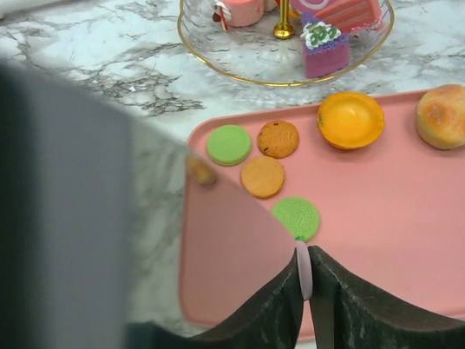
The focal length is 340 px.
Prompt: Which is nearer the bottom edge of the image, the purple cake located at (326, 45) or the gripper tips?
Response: The gripper tips are nearer the bottom of the image than the purple cake located at (326, 45).

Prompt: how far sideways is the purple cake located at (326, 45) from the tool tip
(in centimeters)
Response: 8.0 centimeters right to line up with the purple cake located at (326, 45).

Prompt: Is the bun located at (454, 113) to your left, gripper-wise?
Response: No.

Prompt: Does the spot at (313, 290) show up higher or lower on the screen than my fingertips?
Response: The spot at (313, 290) is lower in the shot.

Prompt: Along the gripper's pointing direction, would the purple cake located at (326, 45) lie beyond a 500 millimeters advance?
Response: No.

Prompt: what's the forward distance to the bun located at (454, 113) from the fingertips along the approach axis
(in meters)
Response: It's 0.179 meters.

